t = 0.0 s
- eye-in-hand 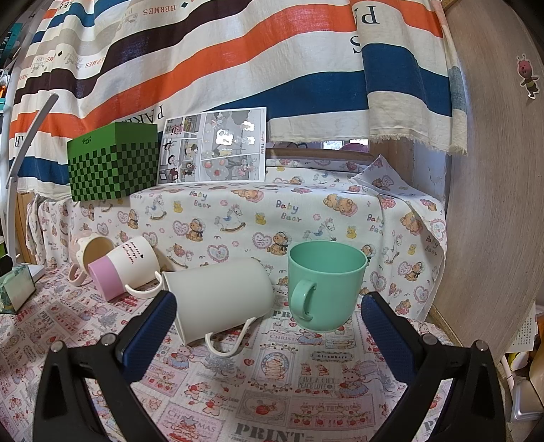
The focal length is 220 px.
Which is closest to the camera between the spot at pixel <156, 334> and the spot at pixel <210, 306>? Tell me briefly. The spot at pixel <156, 334>, by the look of it.
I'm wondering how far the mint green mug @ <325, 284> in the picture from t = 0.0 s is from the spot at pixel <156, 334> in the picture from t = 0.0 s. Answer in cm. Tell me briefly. 16.2 centimetres or so.
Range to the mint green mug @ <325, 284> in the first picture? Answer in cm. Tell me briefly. Roughly 20.2 centimetres.
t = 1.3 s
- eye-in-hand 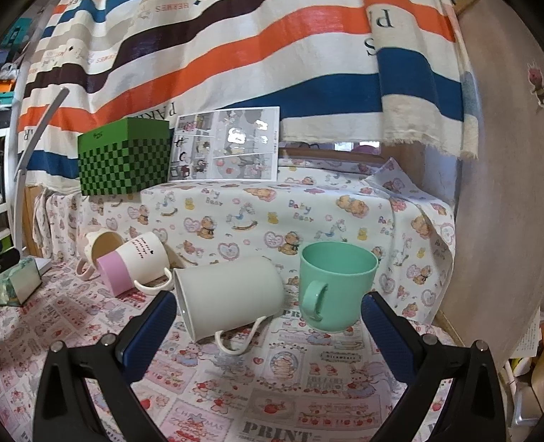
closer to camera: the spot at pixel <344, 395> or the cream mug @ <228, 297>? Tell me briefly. Looks like the spot at pixel <344, 395>.
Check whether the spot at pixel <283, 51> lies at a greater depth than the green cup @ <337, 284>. yes
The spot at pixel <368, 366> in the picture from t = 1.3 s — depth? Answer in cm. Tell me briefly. Maybe 17.2 centimetres.
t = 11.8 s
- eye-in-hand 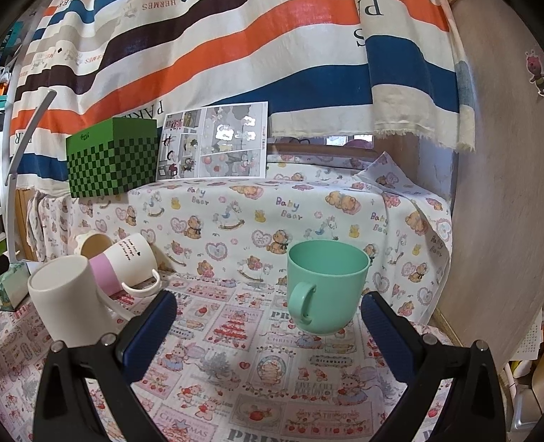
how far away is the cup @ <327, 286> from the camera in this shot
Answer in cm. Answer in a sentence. I'd say 19.0 centimetres.
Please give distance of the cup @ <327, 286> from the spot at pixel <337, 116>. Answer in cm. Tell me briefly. Around 22.9 centimetres, point to point.
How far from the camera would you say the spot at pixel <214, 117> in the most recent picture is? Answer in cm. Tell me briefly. Estimated at 39.0 centimetres.
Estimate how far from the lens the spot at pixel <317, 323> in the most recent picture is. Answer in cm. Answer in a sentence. I'd estimate 20.9 centimetres.
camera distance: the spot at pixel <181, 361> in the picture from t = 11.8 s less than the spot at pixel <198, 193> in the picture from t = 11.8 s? yes
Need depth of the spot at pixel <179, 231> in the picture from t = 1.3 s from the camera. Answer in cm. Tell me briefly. Estimated at 34.1 centimetres.
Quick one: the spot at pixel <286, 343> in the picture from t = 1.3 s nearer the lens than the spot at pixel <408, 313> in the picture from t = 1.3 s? yes
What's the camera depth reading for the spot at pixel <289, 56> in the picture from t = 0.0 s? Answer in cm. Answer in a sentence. The spot at pixel <289, 56> in the picture from t = 0.0 s sits about 28.0 centimetres away.
